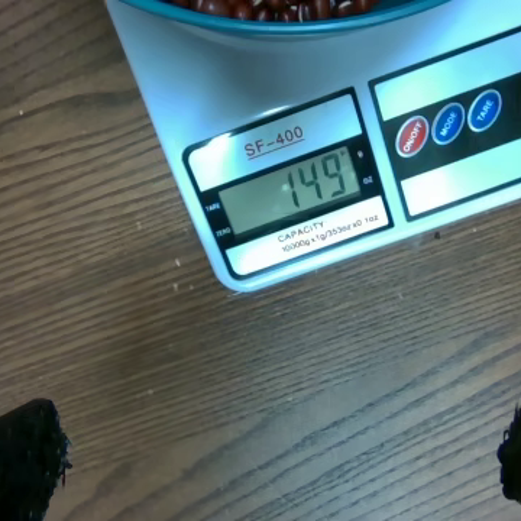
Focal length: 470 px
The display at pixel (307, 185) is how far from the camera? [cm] approx. 18.1 centimeters
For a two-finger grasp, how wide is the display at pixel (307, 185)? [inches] approx. 0.7 inches
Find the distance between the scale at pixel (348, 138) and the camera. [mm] approx. 177 millimeters
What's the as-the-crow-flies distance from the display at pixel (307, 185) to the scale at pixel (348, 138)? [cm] approx. 2.3 centimeters
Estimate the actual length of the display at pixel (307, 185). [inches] approx. 2.0 inches
